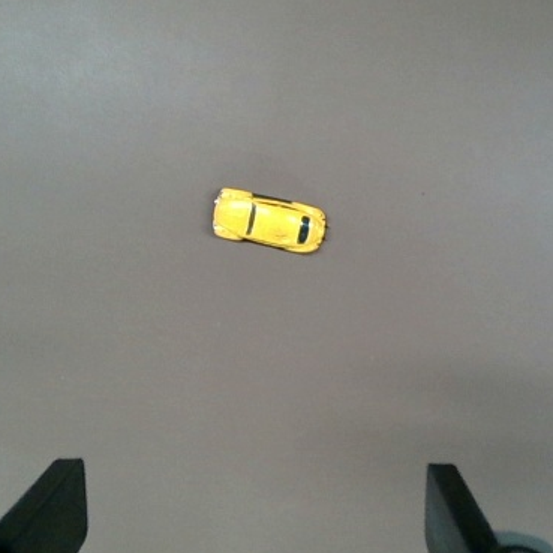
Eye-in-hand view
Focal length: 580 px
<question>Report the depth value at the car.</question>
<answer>Depth: 53.5 centimetres.</answer>
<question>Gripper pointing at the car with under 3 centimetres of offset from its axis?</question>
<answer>no</answer>
